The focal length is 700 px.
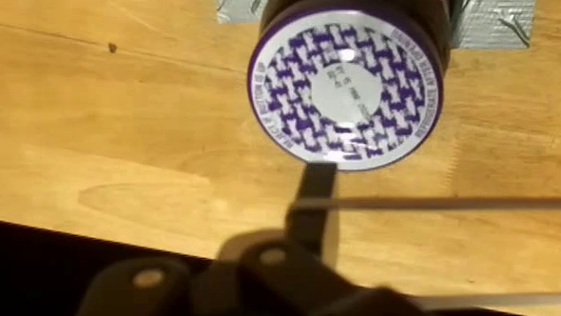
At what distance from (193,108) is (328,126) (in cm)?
18.5

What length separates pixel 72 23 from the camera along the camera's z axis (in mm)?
391

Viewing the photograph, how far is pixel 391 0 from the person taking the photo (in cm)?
21.7

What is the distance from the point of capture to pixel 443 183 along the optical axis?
0.411m

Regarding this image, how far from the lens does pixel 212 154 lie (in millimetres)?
428

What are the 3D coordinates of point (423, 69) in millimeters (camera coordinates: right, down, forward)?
(45, -28, 217)

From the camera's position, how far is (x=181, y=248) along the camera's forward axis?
478mm

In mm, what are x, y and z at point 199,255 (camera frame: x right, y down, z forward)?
(-51, 63, 479)

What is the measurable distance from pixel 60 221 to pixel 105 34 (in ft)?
0.476

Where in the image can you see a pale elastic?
[525, 205]

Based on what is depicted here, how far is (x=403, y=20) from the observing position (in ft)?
0.700

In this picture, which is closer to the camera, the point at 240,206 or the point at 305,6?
the point at 305,6

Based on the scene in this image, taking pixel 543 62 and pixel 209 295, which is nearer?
pixel 209 295

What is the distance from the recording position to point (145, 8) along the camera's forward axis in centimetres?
37.7

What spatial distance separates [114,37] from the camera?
1.285ft

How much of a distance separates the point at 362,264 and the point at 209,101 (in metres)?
0.151

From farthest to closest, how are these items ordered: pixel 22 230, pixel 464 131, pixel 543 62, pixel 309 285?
pixel 22 230 > pixel 464 131 > pixel 543 62 > pixel 309 285

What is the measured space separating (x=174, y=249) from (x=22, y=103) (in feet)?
0.428
